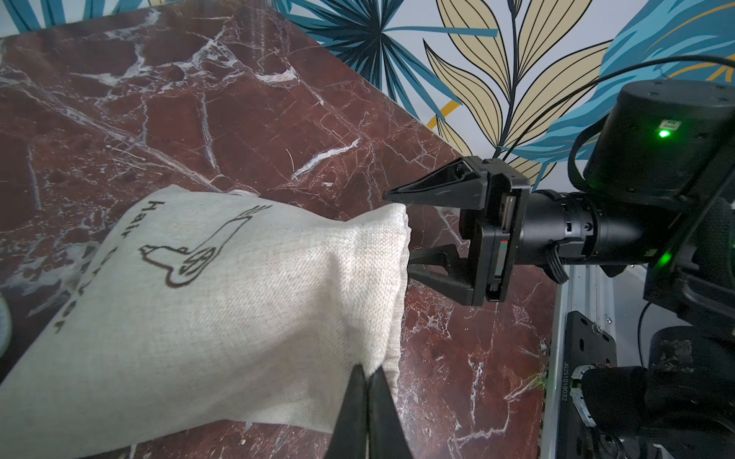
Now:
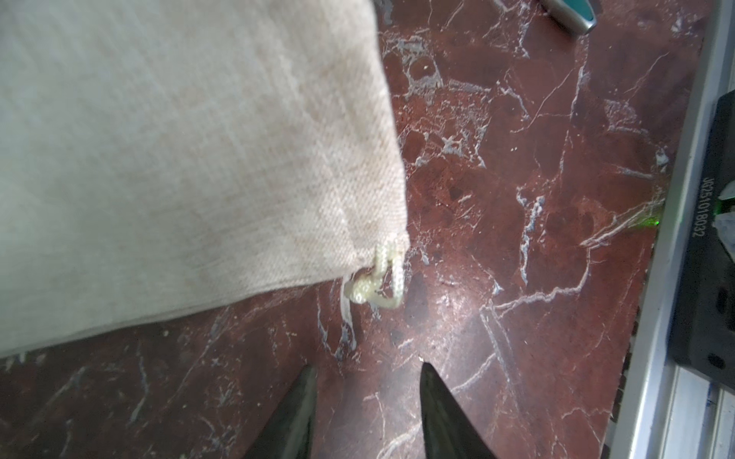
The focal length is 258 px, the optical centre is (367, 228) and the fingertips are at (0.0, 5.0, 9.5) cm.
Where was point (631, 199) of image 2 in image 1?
[529, 370]
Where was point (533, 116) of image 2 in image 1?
[476, 309]
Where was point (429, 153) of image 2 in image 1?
[420, 325]
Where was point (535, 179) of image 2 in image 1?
[478, 350]
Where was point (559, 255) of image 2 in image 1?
[492, 405]
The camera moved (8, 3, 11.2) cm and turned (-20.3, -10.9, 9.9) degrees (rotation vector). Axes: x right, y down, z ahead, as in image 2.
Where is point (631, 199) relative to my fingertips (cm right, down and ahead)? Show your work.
Match in image 1: (529, 370)
Lens distortion: small, but non-square pixels can throw off triangulation
Depth ~ 18.1 cm
Right of the camera ~ 18.6 cm
Down from the camera ~ -1.9 cm
From the fingertips = (right, down, depth) - fingertips = (18.6, -1.9, 18.1) - (0.0, 5.0, 9.5) = (18.6, -6.9, 8.6) cm
Between the fingers? no
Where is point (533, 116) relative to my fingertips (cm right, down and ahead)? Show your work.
Match in image 1: (476, 309)
Lens distortion: small, but non-square pixels can throw off triangulation
Depth ~ 18.5 cm
Right of the camera ~ 11.9 cm
Down from the camera ~ -7.6 cm
From the fingertips = (right, down, depth) - fingertips = (11.9, -7.6, 18.5) - (0.0, 5.0, 9.5) = (11.9, -12.6, 9.0) cm
Between the fingers? no
